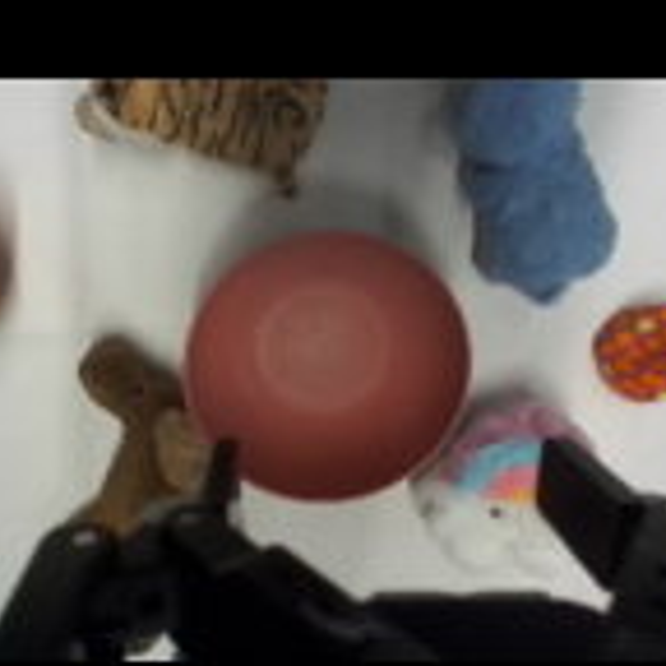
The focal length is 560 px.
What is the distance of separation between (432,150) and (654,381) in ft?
0.669

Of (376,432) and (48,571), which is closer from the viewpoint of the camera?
(48,571)

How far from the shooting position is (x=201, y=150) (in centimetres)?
32.8

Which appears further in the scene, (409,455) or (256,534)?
(256,534)

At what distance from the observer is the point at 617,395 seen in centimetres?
42.8

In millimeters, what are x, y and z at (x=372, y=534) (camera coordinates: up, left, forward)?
(-163, -31, 445)

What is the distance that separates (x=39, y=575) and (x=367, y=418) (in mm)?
323

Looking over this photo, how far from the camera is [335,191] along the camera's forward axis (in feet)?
1.233

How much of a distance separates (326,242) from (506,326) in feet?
0.493

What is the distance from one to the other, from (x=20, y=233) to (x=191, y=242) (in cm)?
11.4

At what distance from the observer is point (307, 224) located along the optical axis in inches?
14.95

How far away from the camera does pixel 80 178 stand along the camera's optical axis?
1.183 ft

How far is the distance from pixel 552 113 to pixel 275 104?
0.475ft

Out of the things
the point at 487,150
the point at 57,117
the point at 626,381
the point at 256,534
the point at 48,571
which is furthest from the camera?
the point at 256,534

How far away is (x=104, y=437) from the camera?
0.405m

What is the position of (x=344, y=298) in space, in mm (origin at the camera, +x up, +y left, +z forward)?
(23, -7, 388)

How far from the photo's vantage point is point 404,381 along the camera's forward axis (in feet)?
1.293

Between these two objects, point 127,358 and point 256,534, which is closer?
point 127,358

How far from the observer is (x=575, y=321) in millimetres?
410

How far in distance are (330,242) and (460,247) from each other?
99 millimetres

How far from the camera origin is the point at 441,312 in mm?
352

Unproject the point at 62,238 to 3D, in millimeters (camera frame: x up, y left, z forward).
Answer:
(64, 181, 368)

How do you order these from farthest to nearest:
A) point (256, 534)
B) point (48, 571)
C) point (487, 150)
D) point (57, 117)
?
point (256, 534) → point (57, 117) → point (487, 150) → point (48, 571)
